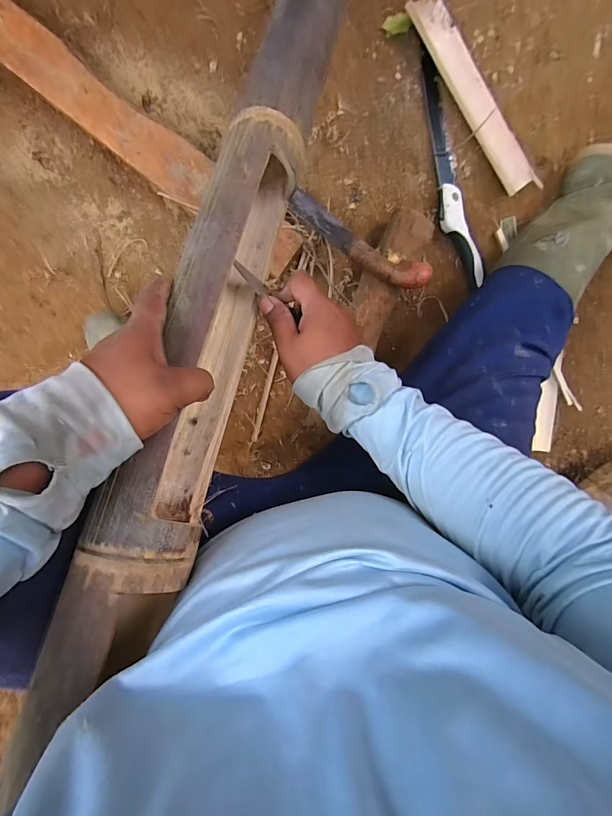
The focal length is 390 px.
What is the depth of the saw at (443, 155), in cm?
68.7
